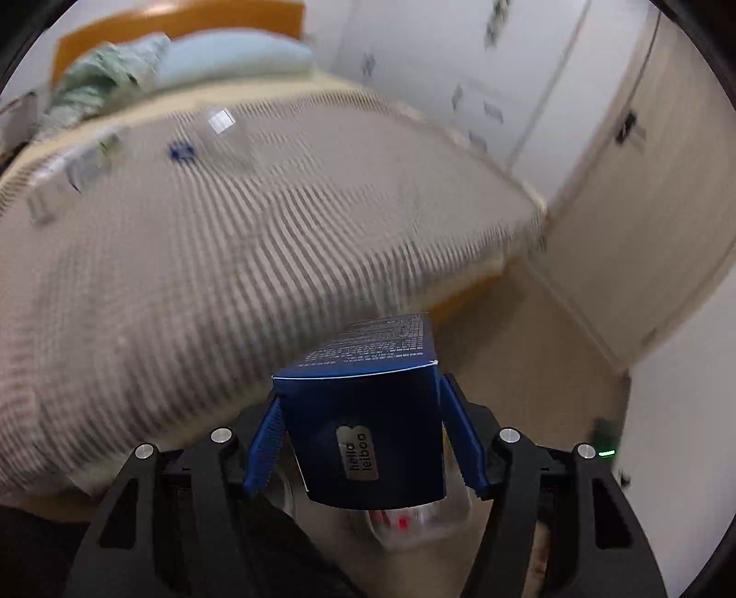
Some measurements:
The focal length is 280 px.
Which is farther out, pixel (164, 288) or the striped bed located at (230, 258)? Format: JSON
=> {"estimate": "striped bed located at (230, 258)"}
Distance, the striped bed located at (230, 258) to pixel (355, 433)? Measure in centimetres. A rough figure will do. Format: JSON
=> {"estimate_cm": 22}
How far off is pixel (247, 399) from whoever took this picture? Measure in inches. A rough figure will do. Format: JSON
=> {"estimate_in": 10}
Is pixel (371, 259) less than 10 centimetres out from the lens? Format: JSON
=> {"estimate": false}
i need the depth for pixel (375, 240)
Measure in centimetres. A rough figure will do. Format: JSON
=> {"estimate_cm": 33}
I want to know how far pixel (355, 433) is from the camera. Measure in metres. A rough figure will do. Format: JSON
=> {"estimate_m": 0.10}
